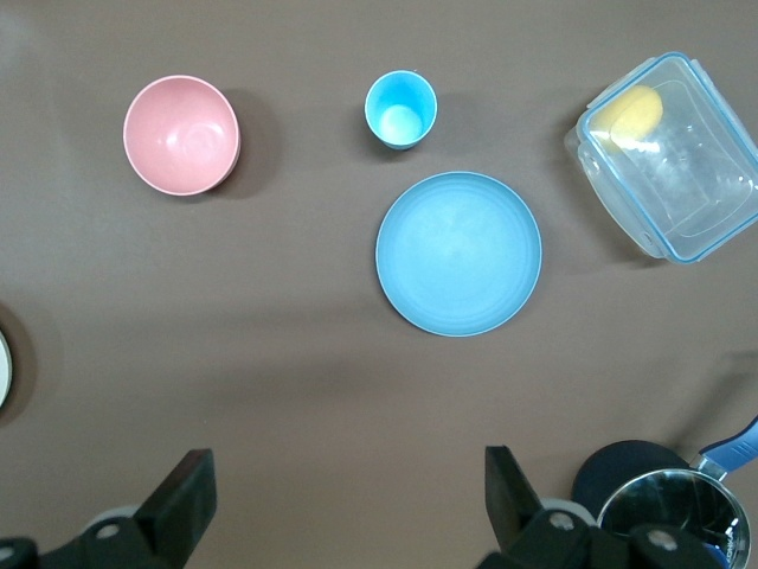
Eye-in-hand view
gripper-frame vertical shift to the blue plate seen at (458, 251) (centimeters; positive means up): 5.5
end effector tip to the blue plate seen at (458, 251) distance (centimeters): 43.1
